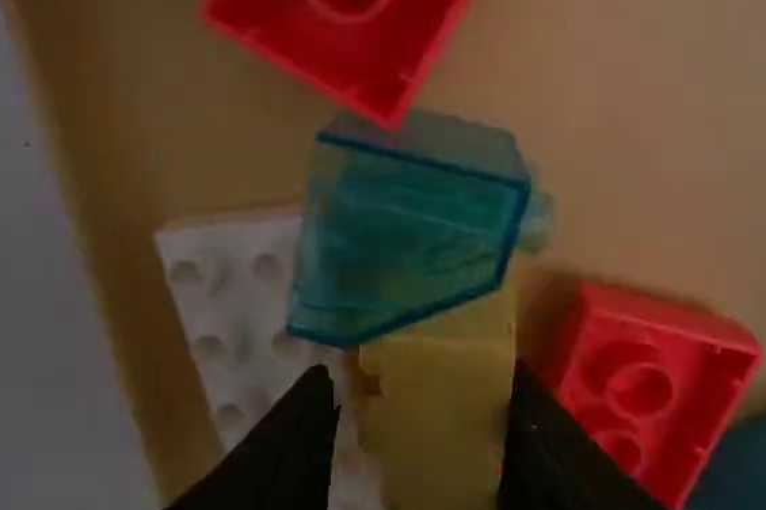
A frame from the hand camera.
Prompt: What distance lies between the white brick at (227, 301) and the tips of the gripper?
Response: I estimate 2 inches.

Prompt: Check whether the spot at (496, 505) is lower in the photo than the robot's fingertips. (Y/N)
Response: Y.

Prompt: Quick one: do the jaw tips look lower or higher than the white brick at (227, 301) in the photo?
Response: The jaw tips are lower in the photo.

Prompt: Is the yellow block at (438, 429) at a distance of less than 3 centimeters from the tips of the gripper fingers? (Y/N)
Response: Y

